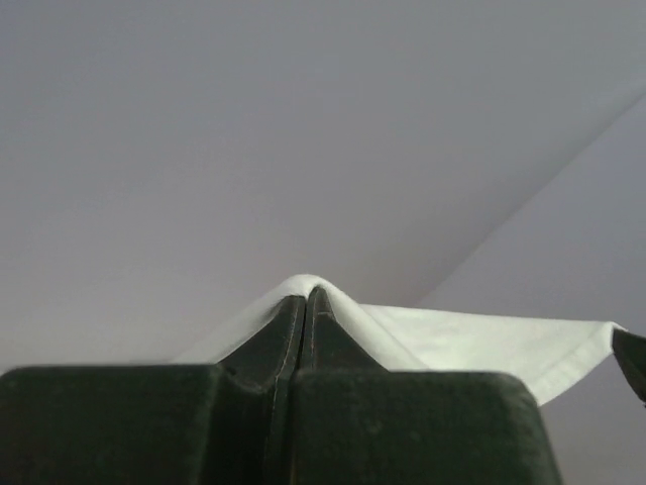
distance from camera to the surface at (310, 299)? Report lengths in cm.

about 12.9 centimeters

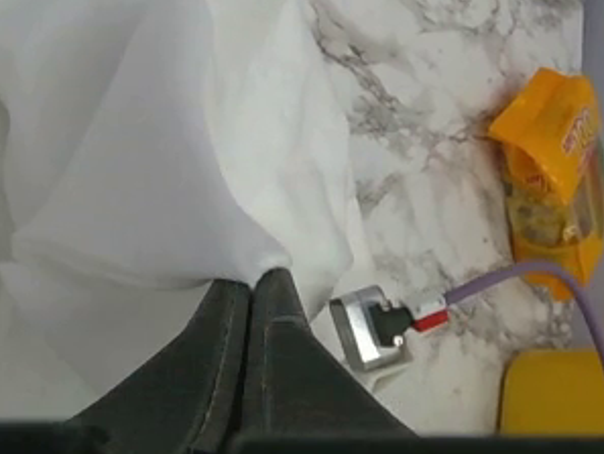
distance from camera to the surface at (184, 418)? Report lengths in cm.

about 8.0 centimeters

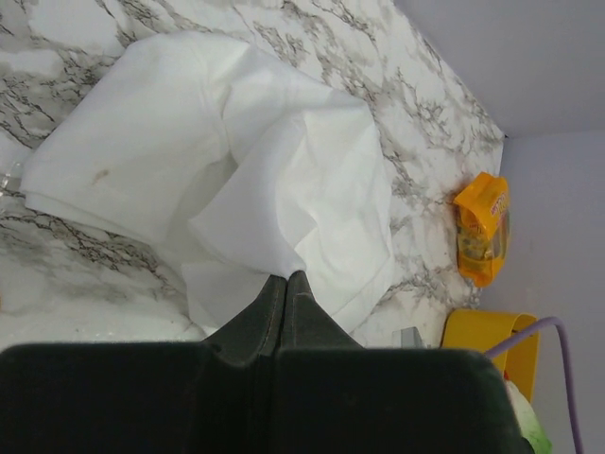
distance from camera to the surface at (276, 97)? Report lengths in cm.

about 34.8 centimeters

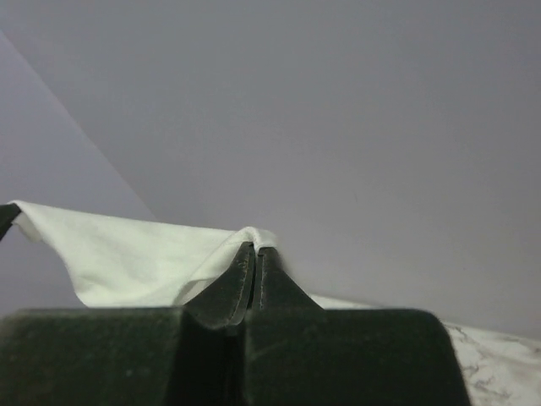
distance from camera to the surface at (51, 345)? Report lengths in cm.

about 3.2 centimeters

